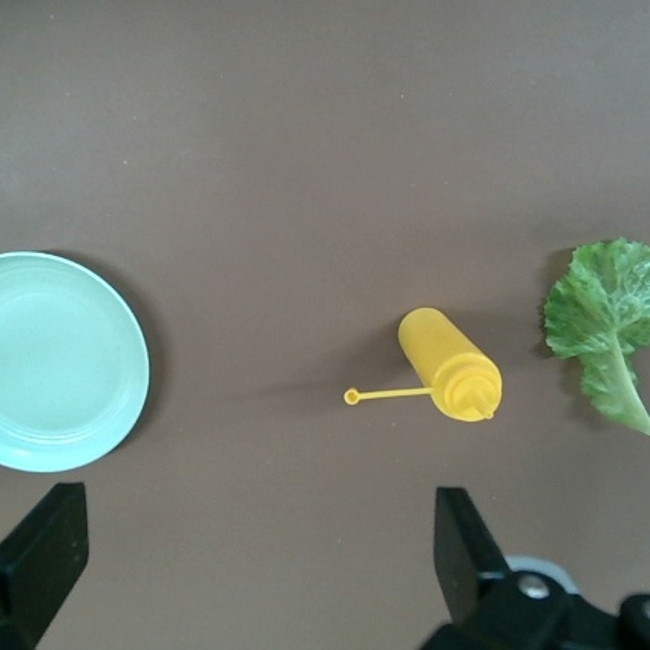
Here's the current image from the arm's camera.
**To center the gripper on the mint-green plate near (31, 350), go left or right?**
Left

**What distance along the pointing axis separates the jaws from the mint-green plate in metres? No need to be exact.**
Around 0.36 meters

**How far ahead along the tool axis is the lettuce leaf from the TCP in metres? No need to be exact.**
Around 0.34 meters

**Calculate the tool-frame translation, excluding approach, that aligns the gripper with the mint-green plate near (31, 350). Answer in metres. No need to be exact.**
Left: 0.23 meters and down: 0.04 meters

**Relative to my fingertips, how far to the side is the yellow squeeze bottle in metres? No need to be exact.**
Right: 0.11 meters

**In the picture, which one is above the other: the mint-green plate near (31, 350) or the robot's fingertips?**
The mint-green plate near (31, 350)

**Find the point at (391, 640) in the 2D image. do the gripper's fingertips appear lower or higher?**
Higher

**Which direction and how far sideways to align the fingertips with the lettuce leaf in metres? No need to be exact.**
Right: 0.27 meters

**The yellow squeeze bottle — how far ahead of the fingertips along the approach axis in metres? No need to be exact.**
Around 0.22 meters

